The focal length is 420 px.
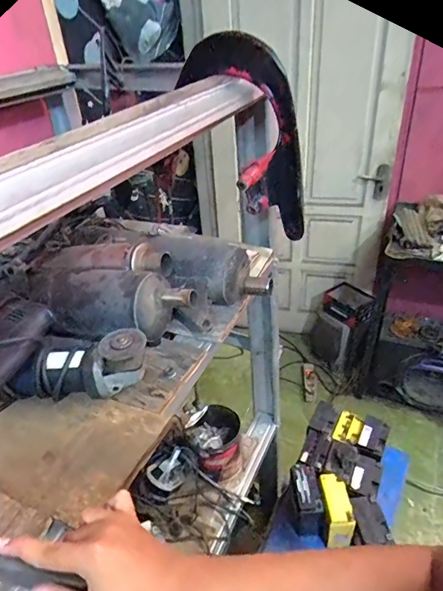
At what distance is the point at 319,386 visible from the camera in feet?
6.403

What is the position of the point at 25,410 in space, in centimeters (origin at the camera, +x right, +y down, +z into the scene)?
(-30.0, 17.7, 65.1)

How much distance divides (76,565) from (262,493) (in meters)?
1.270

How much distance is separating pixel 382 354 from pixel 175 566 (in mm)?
1530

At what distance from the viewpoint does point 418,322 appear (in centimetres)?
168.7

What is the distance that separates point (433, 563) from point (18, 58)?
4.130 feet

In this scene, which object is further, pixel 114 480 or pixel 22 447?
pixel 22 447

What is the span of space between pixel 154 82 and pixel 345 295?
129.3 cm

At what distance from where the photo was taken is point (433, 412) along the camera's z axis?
1750 millimetres

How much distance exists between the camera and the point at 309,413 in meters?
1.817

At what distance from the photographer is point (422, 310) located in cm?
183.1

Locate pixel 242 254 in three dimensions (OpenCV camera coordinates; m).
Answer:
(0.037, -0.074, 0.768)

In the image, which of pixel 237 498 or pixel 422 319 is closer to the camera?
pixel 237 498

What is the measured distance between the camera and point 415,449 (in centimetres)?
158.8

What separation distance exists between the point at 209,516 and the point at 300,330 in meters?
1.376

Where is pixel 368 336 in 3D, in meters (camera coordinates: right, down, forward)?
(0.640, 0.177, 1.846)

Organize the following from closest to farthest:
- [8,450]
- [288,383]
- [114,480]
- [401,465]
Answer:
[114,480] < [8,450] < [401,465] < [288,383]

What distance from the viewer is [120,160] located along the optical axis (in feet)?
1.326

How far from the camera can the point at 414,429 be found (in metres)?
1.639

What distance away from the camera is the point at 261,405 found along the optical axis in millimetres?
1284

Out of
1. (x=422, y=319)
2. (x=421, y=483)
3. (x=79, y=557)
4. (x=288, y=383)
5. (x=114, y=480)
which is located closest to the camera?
(x=79, y=557)

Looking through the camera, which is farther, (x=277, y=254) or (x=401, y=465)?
(x=277, y=254)

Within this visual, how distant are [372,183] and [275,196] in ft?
3.907
